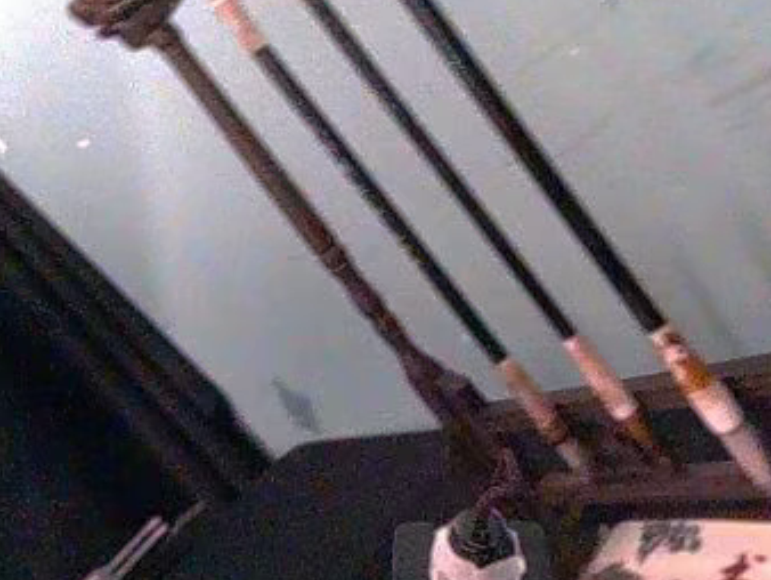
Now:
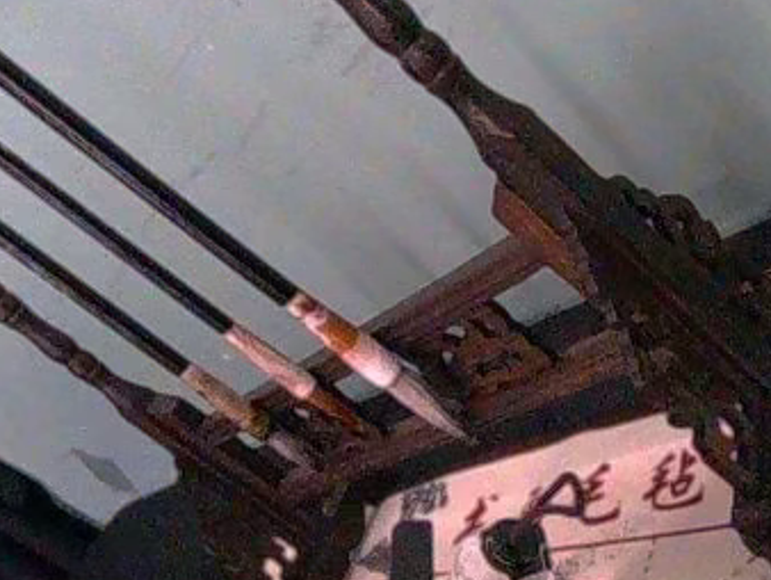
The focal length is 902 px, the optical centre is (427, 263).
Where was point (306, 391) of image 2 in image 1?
[626, 413]
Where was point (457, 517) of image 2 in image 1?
[710, 564]
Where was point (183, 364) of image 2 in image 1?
[501, 354]
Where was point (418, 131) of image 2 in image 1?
[766, 178]
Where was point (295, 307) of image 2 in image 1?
[660, 336]
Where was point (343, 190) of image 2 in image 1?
[659, 215]
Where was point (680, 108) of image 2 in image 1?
out of view
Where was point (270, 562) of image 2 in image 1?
hidden
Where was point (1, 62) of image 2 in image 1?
[461, 47]
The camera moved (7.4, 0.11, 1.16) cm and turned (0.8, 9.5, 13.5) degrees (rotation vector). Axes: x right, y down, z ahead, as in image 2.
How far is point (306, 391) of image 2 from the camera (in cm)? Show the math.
Match in image 1: (626, 413)
Lens distortion: small
Corrected for the turn = (626, 413) rotated by (-0.8, -9.5, -13.5) degrees = (505, 390)
Shift in x = 505 - 306 = 199 px
Pixels from centre = 505 - 427 = 78 px
Depth = (focal length * move right - pixels from centre * move ahead) / shift = (902 * 7.4 - 78 * 1.16) / 199 = (6674.8 - 90.48) / 199 = 6584.32 / 199 = 33.1 cm
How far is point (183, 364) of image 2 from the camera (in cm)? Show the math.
Match in image 1: (501, 354)
Lens distortion: small
Corrected for the turn = (501, 354) rotated by (-0.8, -9.5, -13.5) degrees = (373, 364)
Shift in x = 373 - 183 = 190 px
Pixels from centre = 373 - 427 = -54 px
Depth = (focal length * move right - pixels from centre * move ahead) / shift = (902 * 7.4 - (-54) * 1.16) / 190 = (6674.8 - (-62.64)) / 190 = 6737.44 / 190 = 35.5 cm
